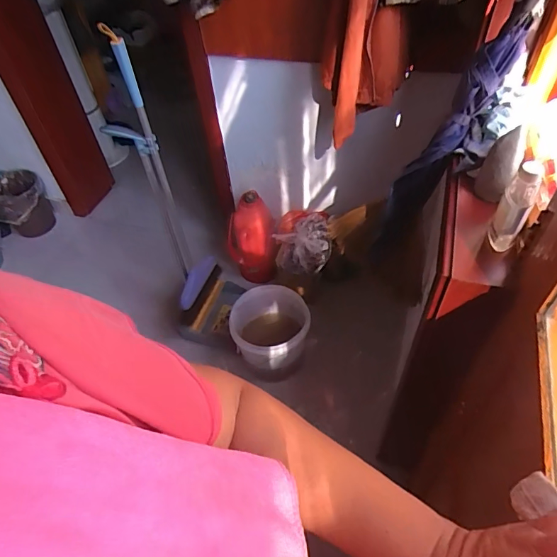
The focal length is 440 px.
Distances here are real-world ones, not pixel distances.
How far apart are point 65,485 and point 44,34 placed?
2.08 m

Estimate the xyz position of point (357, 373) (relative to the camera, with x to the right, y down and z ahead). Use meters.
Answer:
(0.290, 0.347, 1.600)

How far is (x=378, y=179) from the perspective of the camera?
1450 millimetres

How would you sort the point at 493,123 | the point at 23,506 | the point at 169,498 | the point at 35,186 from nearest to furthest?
the point at 23,506 → the point at 169,498 → the point at 493,123 → the point at 35,186

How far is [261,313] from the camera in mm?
1511

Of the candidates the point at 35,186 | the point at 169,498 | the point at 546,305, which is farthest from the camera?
the point at 35,186

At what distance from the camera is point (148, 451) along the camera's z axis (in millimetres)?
229

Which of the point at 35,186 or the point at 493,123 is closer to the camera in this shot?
the point at 493,123

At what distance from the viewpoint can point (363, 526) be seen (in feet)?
1.13

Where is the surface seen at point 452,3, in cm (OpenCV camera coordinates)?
(34.2, -54.1, 85.6)

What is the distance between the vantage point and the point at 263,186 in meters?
1.65

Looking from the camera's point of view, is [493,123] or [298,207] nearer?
[493,123]

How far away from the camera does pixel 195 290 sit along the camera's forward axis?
62.75 inches

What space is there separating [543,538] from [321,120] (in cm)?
121.8

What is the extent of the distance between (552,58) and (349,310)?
3.326 ft

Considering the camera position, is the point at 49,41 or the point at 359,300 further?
the point at 49,41

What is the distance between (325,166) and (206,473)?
52.76 inches

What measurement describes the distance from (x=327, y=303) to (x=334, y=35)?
90.9 centimetres

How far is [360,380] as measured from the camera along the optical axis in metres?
1.59

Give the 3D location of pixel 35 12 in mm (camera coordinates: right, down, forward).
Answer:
(-934, -1021, 1673)

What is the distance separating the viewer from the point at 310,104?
1.31 m

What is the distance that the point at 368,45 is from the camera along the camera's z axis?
0.99 meters

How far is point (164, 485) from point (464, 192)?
0.77 metres
